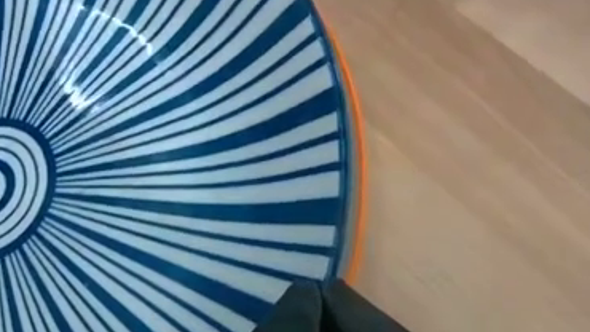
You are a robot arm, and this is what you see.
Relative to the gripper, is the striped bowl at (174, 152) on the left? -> yep
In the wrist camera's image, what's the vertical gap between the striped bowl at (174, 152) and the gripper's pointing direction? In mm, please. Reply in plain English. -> Nudge it 21 mm up.
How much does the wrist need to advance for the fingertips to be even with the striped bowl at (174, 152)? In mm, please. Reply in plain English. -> Something like 41 mm.
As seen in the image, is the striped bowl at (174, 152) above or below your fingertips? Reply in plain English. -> The striped bowl at (174, 152) appears above the fingertips in the image.
